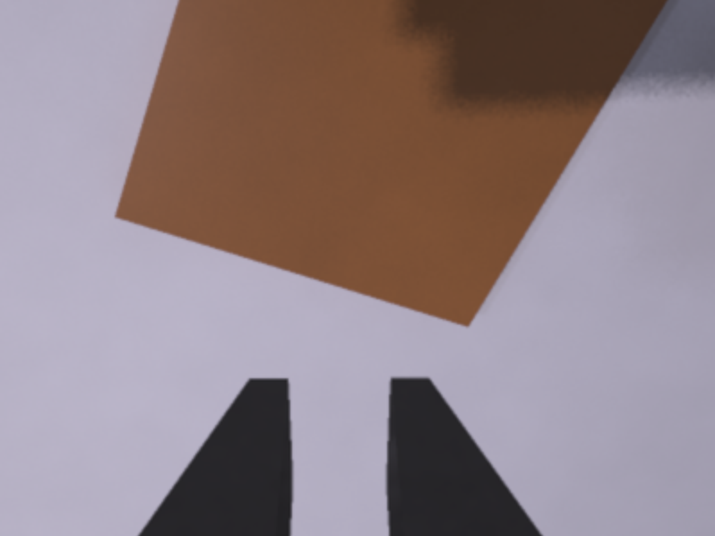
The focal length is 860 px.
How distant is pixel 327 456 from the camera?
224 mm

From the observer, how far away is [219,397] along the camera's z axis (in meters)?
0.211

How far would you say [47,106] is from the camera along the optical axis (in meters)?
0.167

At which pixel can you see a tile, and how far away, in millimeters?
(379, 77), 162 millimeters

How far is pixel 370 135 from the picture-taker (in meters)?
0.169

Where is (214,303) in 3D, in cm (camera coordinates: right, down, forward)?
(-3.3, 0.8, 19.5)

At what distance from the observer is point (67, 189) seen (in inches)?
6.97

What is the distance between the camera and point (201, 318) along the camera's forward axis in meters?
0.197

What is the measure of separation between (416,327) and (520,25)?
74 mm

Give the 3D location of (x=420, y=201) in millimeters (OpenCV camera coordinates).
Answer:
(13, -14, 177)

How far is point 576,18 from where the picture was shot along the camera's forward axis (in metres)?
0.158

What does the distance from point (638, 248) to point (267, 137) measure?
0.283ft

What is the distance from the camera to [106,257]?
7.35 inches

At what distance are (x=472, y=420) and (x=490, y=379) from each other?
1.4cm
